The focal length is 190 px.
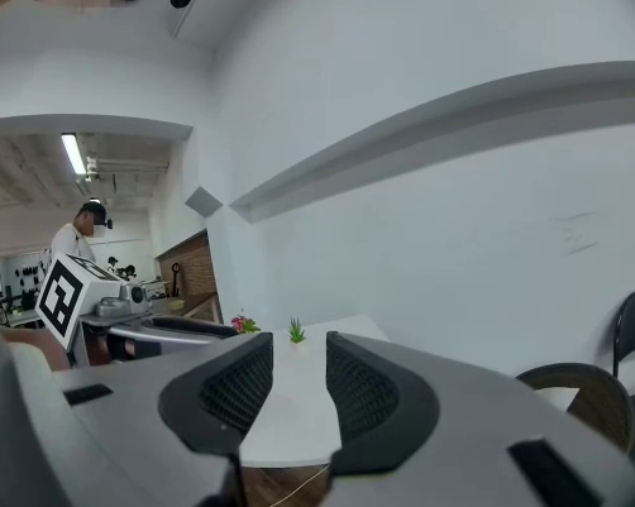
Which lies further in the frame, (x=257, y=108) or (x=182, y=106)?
(x=182, y=106)

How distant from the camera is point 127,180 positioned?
2693 millimetres

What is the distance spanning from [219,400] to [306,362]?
1.902ft

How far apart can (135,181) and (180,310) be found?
371.4 centimetres

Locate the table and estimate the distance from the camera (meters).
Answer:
(289,419), 0.351 meters

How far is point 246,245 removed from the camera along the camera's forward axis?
125.3 cm

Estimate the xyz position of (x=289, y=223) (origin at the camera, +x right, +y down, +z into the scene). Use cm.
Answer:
(-15.8, -17.0, 105.5)

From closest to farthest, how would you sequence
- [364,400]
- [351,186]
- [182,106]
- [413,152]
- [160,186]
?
1. [364,400]
2. [413,152]
3. [351,186]
4. [182,106]
5. [160,186]

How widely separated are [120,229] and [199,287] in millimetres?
3609

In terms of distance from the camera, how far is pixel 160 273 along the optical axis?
411.5 cm

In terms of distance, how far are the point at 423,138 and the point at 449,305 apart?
604mm

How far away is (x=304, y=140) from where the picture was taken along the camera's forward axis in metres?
0.720

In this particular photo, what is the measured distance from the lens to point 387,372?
6.9cm

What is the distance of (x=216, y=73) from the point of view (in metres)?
1.140

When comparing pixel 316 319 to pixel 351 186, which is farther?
pixel 316 319

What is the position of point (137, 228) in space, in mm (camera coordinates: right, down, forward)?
(-4664, -606, 3733)

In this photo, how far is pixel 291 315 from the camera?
116.0 centimetres

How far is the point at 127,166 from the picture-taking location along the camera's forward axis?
207.5 cm
